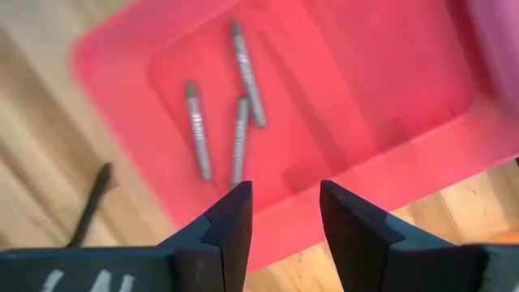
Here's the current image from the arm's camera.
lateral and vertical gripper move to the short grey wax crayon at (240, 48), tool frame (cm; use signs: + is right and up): -3.0, 5.5
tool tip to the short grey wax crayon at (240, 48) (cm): 14.2
